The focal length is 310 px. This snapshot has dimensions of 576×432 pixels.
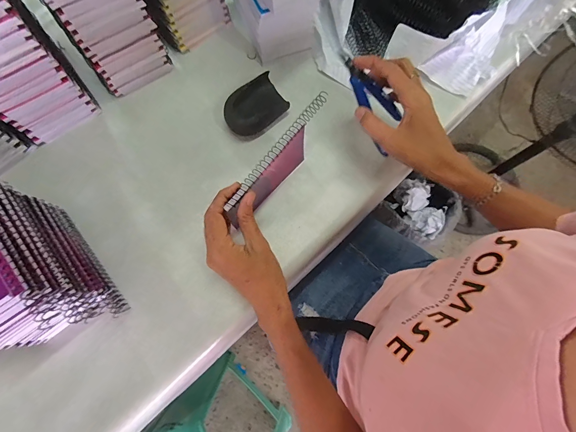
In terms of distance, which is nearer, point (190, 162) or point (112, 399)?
point (112, 399)

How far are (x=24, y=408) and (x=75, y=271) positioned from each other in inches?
6.15

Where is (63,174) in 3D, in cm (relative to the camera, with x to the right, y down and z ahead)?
(-28.5, -5.2, 39.5)

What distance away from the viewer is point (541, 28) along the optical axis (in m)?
0.479

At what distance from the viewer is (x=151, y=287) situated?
0.367m

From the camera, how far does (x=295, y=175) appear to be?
415 mm

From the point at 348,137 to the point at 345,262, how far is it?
23.6 centimetres

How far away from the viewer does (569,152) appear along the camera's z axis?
2.525 feet

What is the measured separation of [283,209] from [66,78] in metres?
0.302

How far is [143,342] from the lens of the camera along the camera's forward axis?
348 mm

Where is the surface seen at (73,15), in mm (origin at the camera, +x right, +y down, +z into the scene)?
(-227, -211, 329)

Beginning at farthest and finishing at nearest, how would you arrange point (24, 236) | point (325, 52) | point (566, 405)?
1. point (325, 52)
2. point (24, 236)
3. point (566, 405)

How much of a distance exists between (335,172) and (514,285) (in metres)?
0.235

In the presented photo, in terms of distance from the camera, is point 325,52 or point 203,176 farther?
point 325,52

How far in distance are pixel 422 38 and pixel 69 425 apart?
59.3cm

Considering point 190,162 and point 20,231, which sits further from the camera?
point 190,162

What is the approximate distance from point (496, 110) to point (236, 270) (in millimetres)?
1449

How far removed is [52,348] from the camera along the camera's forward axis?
13.71 inches

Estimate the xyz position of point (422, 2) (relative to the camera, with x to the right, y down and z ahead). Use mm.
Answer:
(195, -309, 452)

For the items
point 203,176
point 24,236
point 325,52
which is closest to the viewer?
point 24,236

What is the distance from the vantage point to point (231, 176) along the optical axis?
0.409m

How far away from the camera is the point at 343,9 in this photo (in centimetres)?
44.9

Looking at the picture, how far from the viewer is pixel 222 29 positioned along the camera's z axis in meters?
0.471
